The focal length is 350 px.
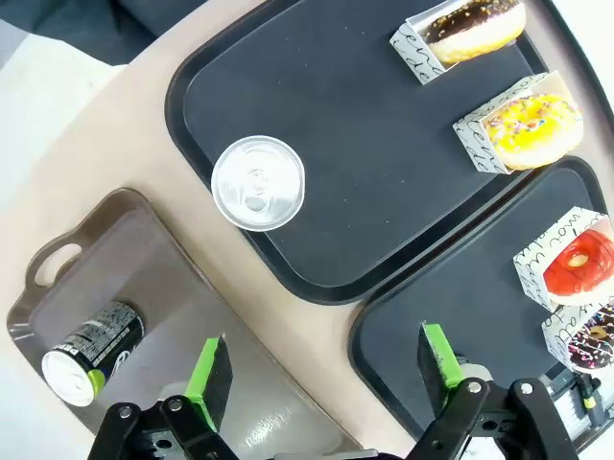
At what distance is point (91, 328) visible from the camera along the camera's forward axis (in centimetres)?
24.8

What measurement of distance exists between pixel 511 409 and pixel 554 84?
0.284 metres

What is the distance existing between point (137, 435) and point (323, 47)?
29.8 cm

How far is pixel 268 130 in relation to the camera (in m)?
0.281

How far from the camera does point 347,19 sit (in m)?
0.258

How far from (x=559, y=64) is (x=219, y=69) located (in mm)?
353

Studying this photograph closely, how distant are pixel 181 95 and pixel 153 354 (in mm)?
260

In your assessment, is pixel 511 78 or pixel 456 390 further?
pixel 511 78

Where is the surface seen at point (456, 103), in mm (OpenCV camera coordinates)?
(131, -132, 280)

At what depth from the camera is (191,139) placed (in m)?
0.279

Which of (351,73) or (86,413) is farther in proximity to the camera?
(86,413)

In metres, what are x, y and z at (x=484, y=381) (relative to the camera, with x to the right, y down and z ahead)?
(0.053, 0.042, 0.093)

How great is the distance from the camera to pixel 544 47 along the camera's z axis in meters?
0.267

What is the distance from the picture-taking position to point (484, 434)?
3.40 inches

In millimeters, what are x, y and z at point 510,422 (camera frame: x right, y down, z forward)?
(60, 53, 84)

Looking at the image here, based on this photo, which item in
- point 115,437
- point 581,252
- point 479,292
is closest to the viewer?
point 115,437

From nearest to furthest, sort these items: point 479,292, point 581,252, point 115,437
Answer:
point 115,437, point 581,252, point 479,292

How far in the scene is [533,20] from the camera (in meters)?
0.259

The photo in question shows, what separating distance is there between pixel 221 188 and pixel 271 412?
0.275m

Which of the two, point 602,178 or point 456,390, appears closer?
point 456,390

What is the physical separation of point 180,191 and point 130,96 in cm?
10.5

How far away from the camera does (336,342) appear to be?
337 millimetres

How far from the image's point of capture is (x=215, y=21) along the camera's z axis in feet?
0.840
